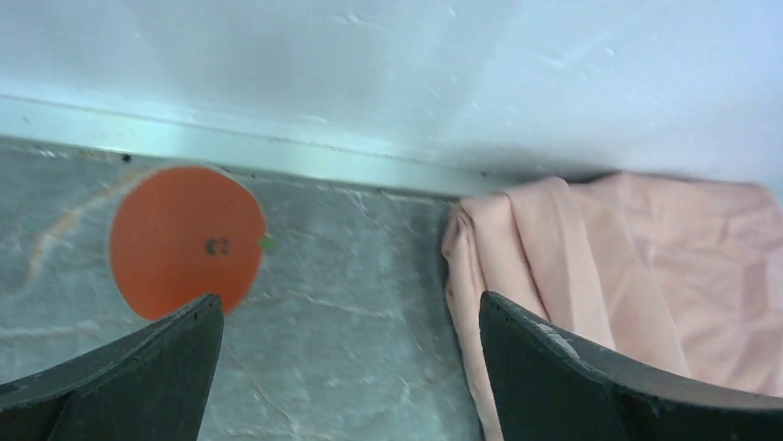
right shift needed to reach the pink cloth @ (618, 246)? yes
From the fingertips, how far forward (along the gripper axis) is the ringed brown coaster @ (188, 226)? roughly 0.078 meters
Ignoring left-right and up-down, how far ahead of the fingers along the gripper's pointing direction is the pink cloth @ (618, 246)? roughly 0.091 meters
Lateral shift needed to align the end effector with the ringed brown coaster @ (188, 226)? left by 0.085 meters
